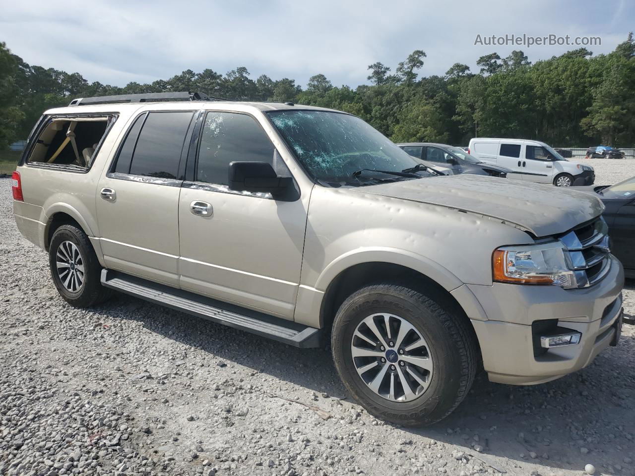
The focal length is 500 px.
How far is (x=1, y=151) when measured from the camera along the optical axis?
57719mm

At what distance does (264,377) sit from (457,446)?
57.1 inches

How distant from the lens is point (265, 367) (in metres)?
3.81

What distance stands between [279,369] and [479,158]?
57.2 ft

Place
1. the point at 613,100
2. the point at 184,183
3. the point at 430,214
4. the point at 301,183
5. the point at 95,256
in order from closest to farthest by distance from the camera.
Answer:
the point at 430,214 → the point at 301,183 → the point at 184,183 → the point at 95,256 → the point at 613,100

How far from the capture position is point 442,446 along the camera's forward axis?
2.82 m

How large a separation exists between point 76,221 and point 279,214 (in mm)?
2554

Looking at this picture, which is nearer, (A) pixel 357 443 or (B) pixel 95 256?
(A) pixel 357 443

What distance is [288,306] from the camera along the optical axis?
3.35 m

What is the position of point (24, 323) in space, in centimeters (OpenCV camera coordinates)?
(-276, 80, 467)

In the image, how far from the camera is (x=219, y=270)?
3.67 m

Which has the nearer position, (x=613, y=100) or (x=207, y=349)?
(x=207, y=349)

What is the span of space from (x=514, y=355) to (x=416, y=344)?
0.52m

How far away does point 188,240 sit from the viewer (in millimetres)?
3816

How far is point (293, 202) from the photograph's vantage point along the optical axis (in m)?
3.28

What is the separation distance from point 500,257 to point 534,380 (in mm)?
716

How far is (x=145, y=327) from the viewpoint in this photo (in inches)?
181

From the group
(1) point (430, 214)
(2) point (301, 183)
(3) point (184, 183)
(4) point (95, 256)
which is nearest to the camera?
(1) point (430, 214)

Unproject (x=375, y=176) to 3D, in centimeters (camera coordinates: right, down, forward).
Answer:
(42, -45, 358)

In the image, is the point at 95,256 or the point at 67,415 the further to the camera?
the point at 95,256

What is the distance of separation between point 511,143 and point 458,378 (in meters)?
18.1

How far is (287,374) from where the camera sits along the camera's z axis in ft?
12.1

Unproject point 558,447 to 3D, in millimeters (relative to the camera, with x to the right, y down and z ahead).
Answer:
(1353, 1178, 2777)
